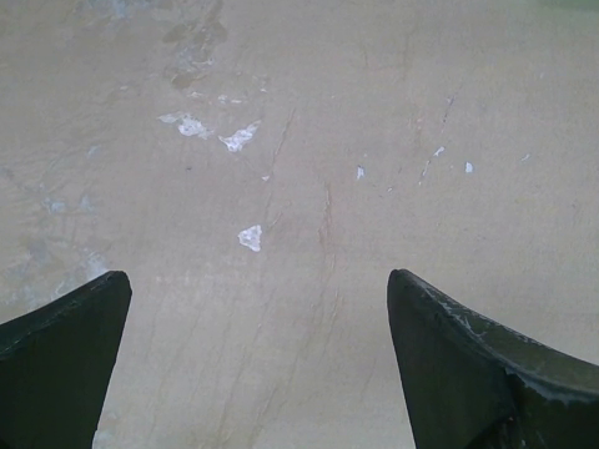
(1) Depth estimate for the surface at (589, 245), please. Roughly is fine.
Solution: It's roughly 12 in from the lens.
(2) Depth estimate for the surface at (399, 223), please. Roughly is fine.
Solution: It's roughly 13 in from the lens.
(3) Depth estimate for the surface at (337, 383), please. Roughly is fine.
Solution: It's roughly 12 in from the lens.
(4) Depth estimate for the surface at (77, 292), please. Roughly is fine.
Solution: It's roughly 5 in from the lens.
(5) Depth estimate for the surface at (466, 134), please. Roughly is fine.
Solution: It's roughly 13 in from the lens.
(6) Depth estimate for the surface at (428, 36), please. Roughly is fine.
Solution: It's roughly 13 in from the lens.
